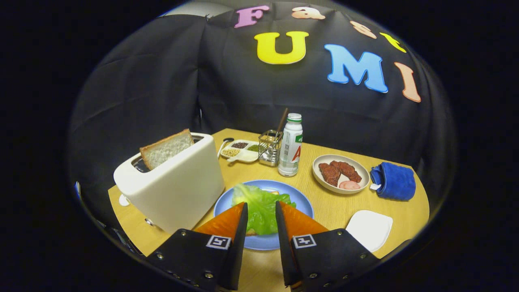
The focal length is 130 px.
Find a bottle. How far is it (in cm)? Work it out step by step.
Position in the image: (290, 146)
Edge pixels: (281, 143), (301, 146)
Apparent size = √((301 − 281)² + (146 − 143)²) = 20 px
Actual size ≈ 5.8 cm
Depth = focal length × actual size ÷ apparent size = 130 × 5.8 ÷ 20 = 37.7 cm
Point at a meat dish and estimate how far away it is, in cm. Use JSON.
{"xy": [341, 173], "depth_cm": 38.5}
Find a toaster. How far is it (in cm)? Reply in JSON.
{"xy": [170, 186], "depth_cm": 15.5}
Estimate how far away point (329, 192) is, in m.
0.331
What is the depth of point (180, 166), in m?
0.177
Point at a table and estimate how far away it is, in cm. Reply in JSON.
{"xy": [332, 210], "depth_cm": 26.2}
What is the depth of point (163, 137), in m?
0.661
